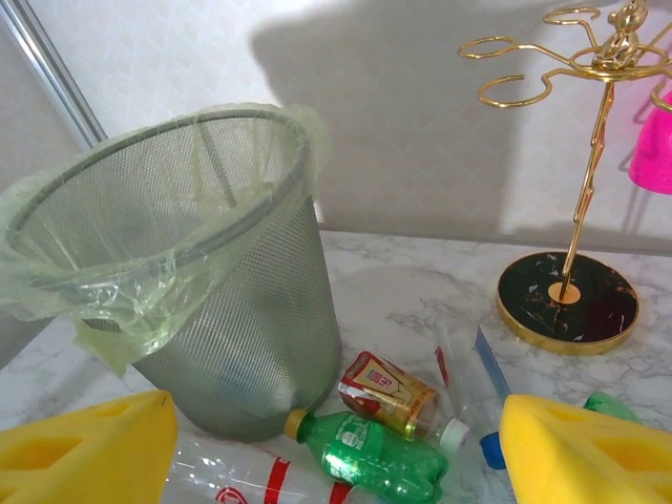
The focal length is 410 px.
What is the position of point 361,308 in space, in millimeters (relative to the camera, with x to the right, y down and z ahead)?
(36, 73, 576)

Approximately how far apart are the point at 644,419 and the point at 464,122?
0.385m

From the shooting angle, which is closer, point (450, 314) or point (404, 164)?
point (450, 314)

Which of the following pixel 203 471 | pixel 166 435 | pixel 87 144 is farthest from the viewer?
pixel 87 144

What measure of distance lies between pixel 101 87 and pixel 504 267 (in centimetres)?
73.2

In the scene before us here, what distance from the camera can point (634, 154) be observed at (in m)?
0.449

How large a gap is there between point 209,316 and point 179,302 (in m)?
0.032

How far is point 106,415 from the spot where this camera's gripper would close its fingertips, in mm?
47

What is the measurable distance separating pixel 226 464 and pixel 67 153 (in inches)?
26.37

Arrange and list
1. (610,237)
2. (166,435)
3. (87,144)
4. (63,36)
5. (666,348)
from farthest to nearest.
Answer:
(87,144)
(63,36)
(610,237)
(666,348)
(166,435)

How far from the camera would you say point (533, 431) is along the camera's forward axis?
7.9 centimetres

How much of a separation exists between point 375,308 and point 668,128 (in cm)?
37.6

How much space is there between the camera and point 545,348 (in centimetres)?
47.0

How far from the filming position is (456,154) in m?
0.574

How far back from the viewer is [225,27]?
55.9 cm

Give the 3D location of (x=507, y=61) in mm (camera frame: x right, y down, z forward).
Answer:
(199, -224, 474)

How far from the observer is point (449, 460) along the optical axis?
1.326 feet

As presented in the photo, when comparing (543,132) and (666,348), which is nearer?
(666,348)

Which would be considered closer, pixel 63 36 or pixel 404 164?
pixel 404 164

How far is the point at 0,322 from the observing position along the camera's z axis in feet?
2.219

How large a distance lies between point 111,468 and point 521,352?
0.486m

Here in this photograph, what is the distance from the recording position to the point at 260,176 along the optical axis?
1.554 feet

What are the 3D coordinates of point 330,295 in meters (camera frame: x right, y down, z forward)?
(-0.006, 0.044, 0.457)

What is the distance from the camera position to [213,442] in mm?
411

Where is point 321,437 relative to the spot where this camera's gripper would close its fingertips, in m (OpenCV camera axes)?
(-0.014, 0.138, 0.301)

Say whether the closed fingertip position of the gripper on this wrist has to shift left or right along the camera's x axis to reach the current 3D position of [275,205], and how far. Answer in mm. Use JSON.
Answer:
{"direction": "left", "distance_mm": 43}

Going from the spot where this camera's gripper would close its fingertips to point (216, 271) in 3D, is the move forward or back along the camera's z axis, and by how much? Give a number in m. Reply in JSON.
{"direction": "forward", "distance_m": 0.187}
